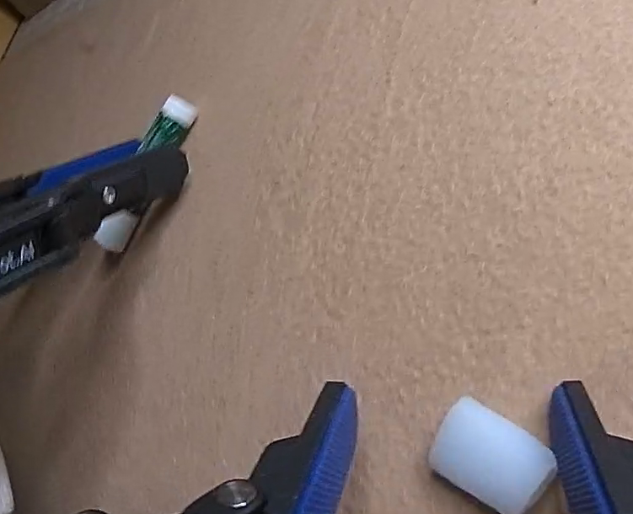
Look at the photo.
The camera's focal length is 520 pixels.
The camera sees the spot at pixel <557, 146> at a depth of 5.1 in.
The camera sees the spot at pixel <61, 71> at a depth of 13.8 in.
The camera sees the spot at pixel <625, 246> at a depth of 4.5 in.
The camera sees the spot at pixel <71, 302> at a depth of 9.9 in.
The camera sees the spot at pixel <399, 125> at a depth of 6.3 in.
